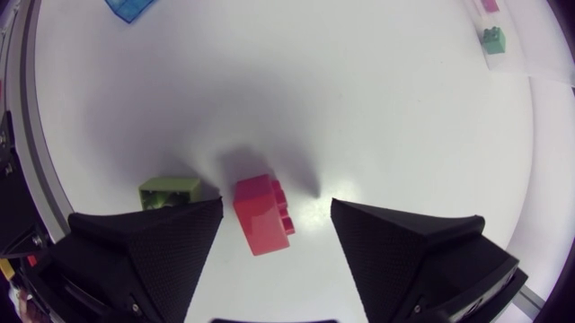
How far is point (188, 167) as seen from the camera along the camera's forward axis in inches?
4.37

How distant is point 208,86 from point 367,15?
0.117 metres

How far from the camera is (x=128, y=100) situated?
98mm

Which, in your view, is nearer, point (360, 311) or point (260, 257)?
point (260, 257)

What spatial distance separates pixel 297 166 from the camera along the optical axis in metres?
0.120

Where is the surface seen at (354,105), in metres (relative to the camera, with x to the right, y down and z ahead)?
(0.046, -0.028, 0.119)

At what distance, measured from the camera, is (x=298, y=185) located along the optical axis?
4.80 inches

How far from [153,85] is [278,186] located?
95mm

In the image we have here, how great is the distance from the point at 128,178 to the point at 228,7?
125 mm

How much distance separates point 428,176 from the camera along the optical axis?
0.138 metres

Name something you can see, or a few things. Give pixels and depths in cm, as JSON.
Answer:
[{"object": "green brick", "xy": [169, 190], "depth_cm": 9.2}, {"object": "red duplo brick", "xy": [263, 213], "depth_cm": 8.8}]

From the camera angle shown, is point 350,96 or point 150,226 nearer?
point 150,226

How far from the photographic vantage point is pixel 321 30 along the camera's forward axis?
0.354 feet

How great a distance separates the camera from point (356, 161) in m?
0.125

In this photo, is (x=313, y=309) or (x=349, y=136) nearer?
(x=349, y=136)

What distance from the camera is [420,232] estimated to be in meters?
0.043

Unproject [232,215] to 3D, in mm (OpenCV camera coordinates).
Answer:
(-29, 40, 119)

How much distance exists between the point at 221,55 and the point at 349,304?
0.237 metres
